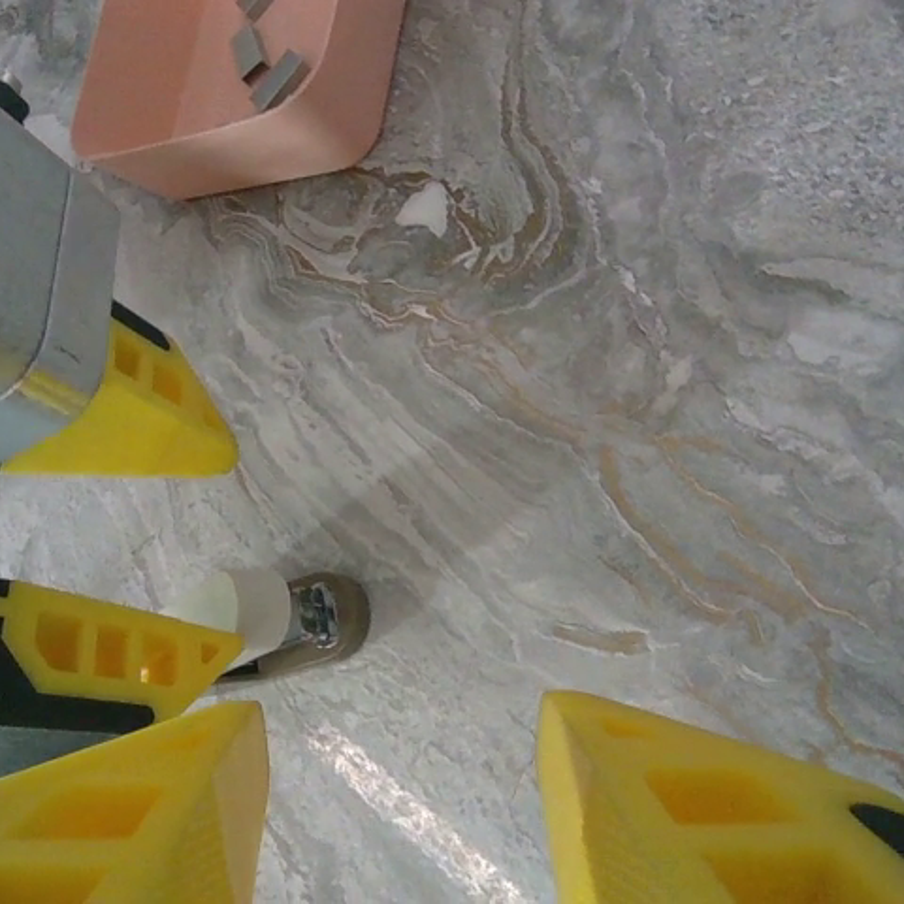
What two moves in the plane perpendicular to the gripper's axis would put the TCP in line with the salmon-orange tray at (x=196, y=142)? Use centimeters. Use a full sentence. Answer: The sideways and vertical offset from the gripper's axis to the salmon-orange tray at (x=196, y=142) is 6.9 cm to the left and 6.1 cm up.
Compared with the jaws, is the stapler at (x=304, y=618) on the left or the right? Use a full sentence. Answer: To line up with the stapler at (x=304, y=618), the gripper must shift left.
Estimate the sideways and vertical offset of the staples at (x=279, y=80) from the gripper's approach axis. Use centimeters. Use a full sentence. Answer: The sideways and vertical offset from the gripper's axis to the staples at (x=279, y=80) is 4.6 cm to the left and 8.2 cm up.
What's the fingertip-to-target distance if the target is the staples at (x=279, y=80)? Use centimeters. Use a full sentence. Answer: From the end effector fingertips to the staples at (x=279, y=80) it is 27.4 cm.
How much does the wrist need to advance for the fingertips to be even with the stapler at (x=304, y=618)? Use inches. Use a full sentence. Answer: Along the gripper's pointing direction, the stapler at (x=304, y=618) lies ahead of the fingertips by 3.9 in.
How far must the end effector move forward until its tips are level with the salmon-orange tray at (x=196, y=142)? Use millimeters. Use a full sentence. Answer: The salmon-orange tray at (x=196, y=142) lies ahead of the gripper tips, along the gripper axis, by 206 mm.
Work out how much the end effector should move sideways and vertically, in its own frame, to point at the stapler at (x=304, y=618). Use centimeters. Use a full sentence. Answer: In the gripper frame, pointing the fingers straight at the stapler at (x=304, y=618) calls for a shift of 2.6 cm to the left and 5.9 cm down.
